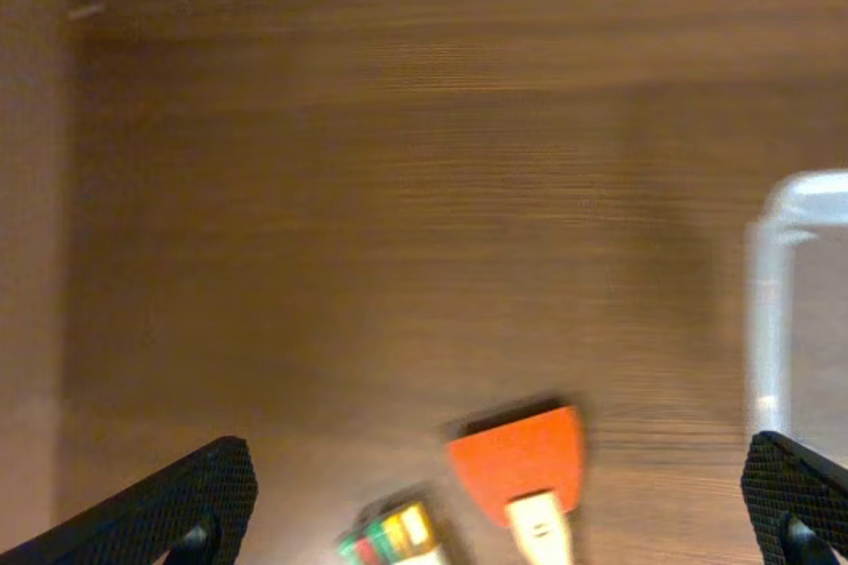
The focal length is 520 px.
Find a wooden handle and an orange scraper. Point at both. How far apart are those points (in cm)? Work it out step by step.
Wooden handle: pixel (538, 522), depth ≈ 36.7 cm
Orange scraper: pixel (518, 458), depth ≈ 37.5 cm
Difference in the image plane ≈ 4.6 cm
Depth difference = 37.5 − 36.7 = 0.8 cm
Distance = √(difference in the image plane² + depth difference²) = √(4.6² + 0.8²) = 4.7 cm
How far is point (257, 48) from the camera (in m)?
0.456
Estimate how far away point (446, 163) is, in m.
0.411
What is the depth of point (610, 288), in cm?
37.8
